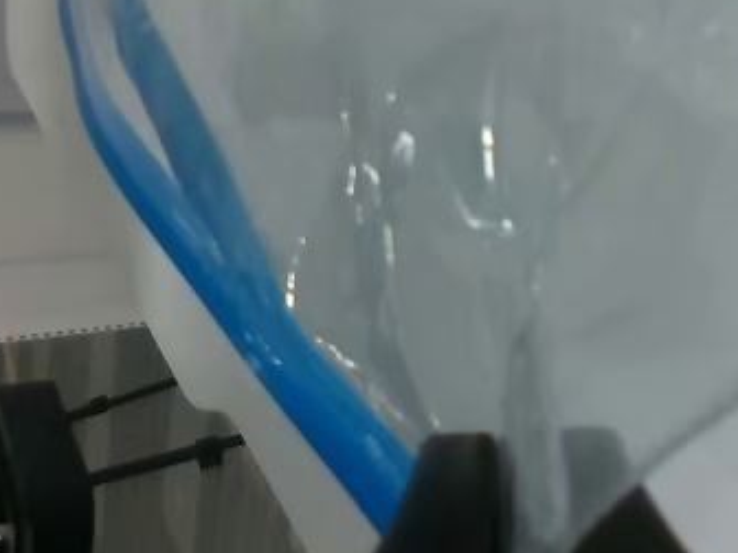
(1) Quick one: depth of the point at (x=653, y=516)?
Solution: Roughly 10.0cm
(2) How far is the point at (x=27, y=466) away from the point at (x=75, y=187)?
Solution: Roughly 16.2cm
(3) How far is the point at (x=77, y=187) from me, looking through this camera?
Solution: Roughly 68.6cm
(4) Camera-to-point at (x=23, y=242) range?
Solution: Roughly 145.8cm
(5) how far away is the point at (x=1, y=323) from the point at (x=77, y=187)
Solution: Roughly 86.7cm
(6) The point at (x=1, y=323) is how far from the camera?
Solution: Roughly 151.1cm
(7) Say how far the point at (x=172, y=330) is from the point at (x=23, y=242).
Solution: Roughly 94.6cm
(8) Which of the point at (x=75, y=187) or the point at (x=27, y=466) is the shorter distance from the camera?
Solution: The point at (x=27, y=466)
